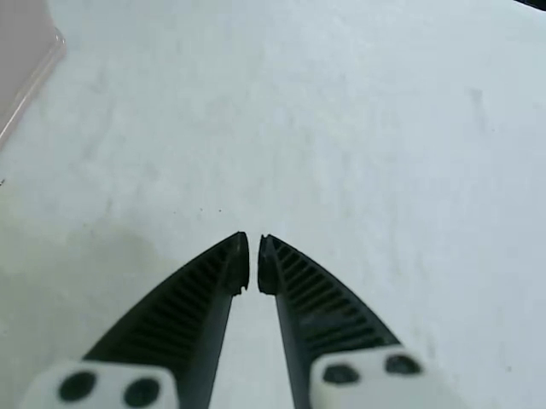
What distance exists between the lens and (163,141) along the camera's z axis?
0.760 feet

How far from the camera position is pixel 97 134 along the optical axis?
8.79 inches

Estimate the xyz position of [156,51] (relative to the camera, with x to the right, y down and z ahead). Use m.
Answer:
(-0.076, -0.101, 0.266)

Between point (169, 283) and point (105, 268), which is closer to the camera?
point (169, 283)

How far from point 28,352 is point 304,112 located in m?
0.208

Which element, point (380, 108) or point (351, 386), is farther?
point (380, 108)

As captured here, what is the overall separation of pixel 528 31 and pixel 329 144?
0.316 meters

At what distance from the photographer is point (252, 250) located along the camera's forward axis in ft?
0.692

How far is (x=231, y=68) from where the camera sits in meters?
0.276

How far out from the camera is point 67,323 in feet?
0.568

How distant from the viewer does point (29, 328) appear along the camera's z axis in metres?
0.168

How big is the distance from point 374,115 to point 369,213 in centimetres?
8.5

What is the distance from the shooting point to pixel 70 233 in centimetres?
19.2

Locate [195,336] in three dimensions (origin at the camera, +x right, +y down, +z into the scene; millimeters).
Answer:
(-17, 32, 90)

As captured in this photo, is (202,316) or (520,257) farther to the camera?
(520,257)

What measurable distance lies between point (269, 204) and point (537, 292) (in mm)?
179

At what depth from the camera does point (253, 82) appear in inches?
10.78

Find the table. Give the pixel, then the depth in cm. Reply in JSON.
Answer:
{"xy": [340, 128], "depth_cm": 27.3}
